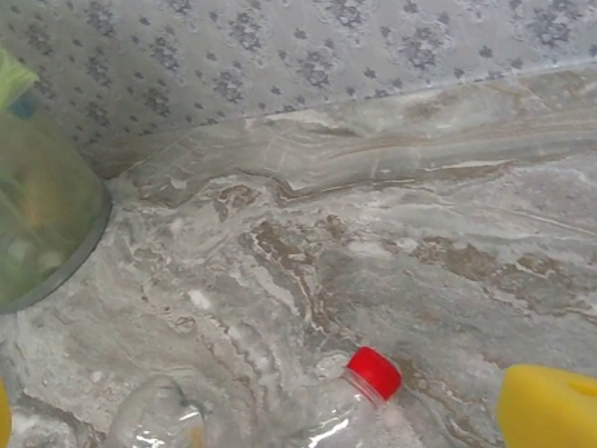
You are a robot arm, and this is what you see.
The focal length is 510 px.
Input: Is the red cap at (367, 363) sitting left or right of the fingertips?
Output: The red cap at (367, 363)? right.
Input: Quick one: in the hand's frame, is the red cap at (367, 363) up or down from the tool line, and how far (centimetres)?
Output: You'd move 14.2 centimetres down.
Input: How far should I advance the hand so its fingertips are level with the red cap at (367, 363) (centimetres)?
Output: 16.0 centimetres ahead.
